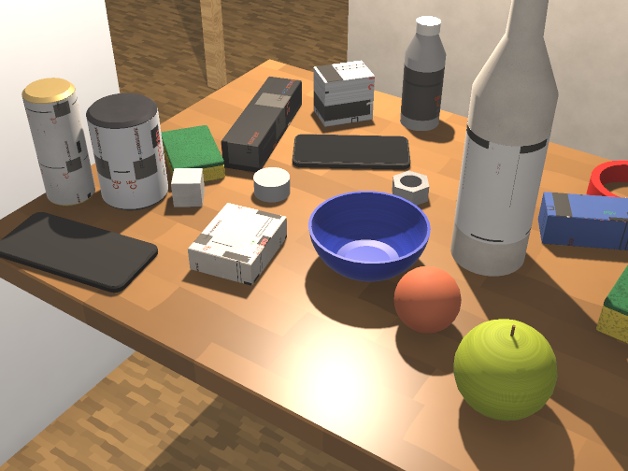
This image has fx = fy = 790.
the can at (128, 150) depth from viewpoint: 32.4 in
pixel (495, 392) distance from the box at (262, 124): 18.9 in
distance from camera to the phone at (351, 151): 37.7 in
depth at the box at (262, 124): 37.4 in
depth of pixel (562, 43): 46.2 in
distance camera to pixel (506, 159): 27.6 in
